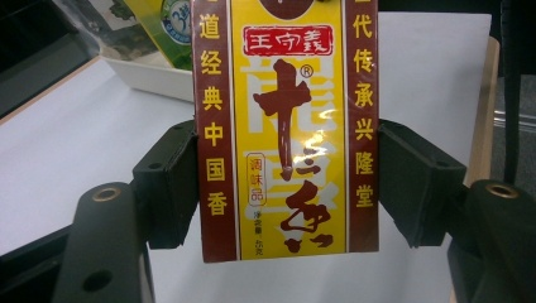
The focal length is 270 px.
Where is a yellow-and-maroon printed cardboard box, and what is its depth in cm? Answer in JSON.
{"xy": [285, 54], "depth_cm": 9.3}
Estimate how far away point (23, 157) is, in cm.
30.6
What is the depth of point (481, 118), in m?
0.212
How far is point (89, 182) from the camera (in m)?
0.253
